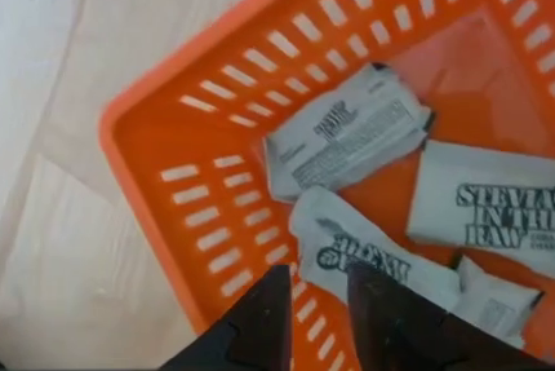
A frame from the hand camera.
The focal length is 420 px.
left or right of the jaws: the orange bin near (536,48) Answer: Should be right.
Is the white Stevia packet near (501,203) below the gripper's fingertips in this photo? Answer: No.
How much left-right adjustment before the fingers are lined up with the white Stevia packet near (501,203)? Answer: 55 mm right or so.
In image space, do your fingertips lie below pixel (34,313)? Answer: No.
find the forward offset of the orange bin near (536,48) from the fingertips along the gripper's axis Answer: That'd be 19 mm.
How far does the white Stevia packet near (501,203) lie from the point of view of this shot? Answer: Depth: 121 mm.
